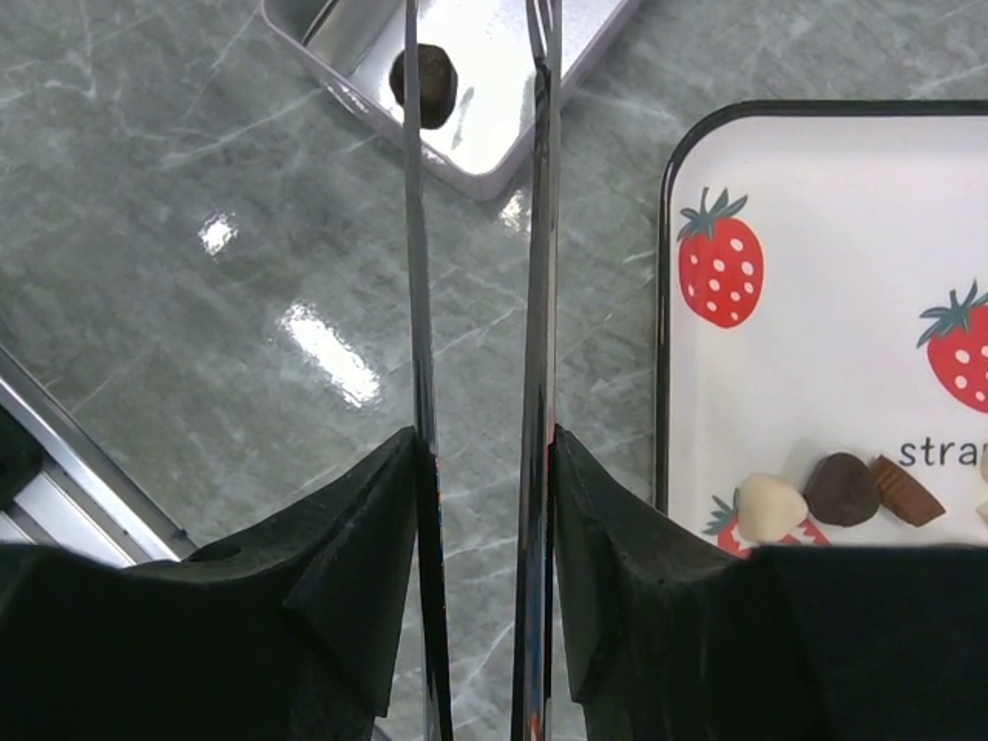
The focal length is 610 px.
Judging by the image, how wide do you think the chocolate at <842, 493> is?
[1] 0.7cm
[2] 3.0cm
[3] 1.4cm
[2]

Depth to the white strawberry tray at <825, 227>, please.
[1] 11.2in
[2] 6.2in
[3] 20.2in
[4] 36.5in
[1]

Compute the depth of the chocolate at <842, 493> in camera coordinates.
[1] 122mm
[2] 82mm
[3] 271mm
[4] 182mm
[3]

